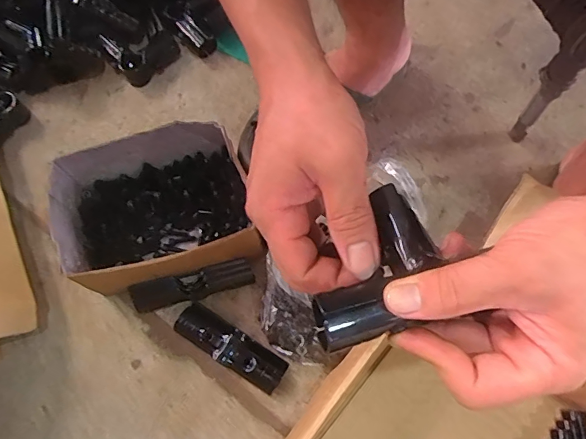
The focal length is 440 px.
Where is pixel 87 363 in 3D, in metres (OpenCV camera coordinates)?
(-0.231, 0.163, 0.518)

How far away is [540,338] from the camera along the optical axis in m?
0.207

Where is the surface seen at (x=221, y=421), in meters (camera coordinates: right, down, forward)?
(-0.075, 0.216, 0.480)

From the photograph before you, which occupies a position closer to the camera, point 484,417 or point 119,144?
point 484,417

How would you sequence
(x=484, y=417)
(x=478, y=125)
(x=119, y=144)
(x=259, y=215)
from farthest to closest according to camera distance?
1. (x=478, y=125)
2. (x=119, y=144)
3. (x=484, y=417)
4. (x=259, y=215)

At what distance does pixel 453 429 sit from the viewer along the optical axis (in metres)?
0.459

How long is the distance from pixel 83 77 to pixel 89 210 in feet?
0.707

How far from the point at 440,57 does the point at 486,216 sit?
9.77 inches

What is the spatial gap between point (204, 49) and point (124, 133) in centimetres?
15.9

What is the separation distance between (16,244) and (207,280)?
0.732 feet

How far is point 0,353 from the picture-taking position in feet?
1.712

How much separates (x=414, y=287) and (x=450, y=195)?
36.2 centimetres

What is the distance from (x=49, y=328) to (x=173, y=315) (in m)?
0.147

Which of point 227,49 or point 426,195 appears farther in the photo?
point 227,49

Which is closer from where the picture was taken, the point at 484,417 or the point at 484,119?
the point at 484,417

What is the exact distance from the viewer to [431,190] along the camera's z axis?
55.7 centimetres

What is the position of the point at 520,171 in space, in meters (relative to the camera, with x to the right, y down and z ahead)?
(0.293, -0.062, 0.556)

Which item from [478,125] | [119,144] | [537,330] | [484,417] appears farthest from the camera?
[478,125]

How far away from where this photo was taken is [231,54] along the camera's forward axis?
642 millimetres

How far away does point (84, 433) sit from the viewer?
19.55 inches

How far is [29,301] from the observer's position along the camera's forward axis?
0.504 m

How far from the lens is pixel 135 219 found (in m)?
0.536

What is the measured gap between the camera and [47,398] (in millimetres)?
512
